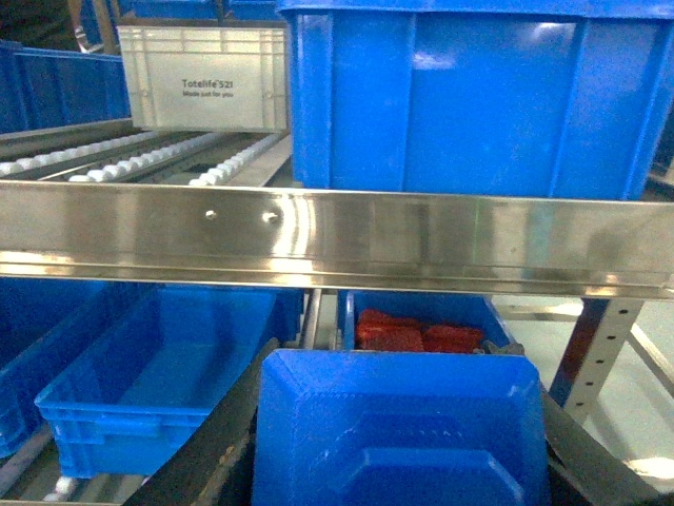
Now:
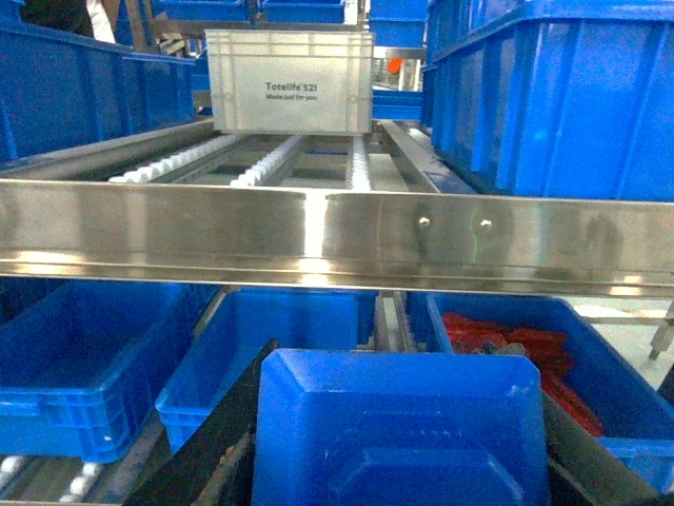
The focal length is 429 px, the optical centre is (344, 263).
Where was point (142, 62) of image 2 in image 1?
[53, 59]
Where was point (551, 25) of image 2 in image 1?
[305, 17]
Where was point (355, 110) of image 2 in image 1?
[271, 106]
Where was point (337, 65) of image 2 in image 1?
[251, 62]
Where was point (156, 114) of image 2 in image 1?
[75, 111]
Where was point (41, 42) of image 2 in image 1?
out of view
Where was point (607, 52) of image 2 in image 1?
[365, 44]
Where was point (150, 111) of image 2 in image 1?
[66, 107]
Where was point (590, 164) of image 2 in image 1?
[373, 157]
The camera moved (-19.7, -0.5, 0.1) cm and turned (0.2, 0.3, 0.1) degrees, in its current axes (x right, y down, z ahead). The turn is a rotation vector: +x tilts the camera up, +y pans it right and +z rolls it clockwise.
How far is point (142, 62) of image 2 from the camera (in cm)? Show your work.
In image 1: (53, 59)
Lens distortion: small
Without the rotation = (53, 59) rotated by (-0.2, -0.3, -0.1) degrees = (50, 61)
Shift in x = 50 - 142 = -92 px
Pixels from centre = 50 - 344 = -294 px
Depth = (focal length * move right - pixels from centre * move ahead) / shift = (429 * (-19.7) - (-294) * 0.1) / (-92) = (-8451.3 - (-29.4)) / (-92) = -8421.9 / (-92) = 91.5 cm
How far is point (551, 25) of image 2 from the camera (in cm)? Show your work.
In image 1: (305, 17)
Lens distortion: small
Without the rotation = (305, 17) rotated by (-0.2, -0.3, -0.1) degrees = (302, 19)
Shift in x = 302 - 551 = -249 px
Pixels from centre = 302 - 344 = -42 px
Depth = (focal length * move right - pixels from centre * move ahead) / shift = (429 * (-19.7) - (-42) * 0.1) / (-249) = (-8451.3 - (-4.2)) / (-249) = -8447.1 / (-249) = 33.9 cm
